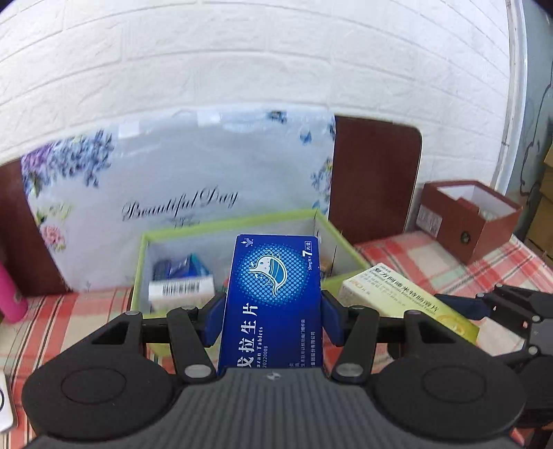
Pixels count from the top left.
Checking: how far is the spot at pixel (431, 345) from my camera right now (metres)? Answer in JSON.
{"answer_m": 0.064}

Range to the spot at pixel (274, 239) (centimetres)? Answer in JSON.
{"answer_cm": 16.5}

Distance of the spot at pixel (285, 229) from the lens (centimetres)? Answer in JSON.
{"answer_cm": 42.0}

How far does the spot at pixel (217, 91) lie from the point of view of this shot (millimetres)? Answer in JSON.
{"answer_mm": 307}

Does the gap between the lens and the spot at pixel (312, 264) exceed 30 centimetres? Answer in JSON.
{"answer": false}

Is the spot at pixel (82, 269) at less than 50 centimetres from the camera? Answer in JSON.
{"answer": true}

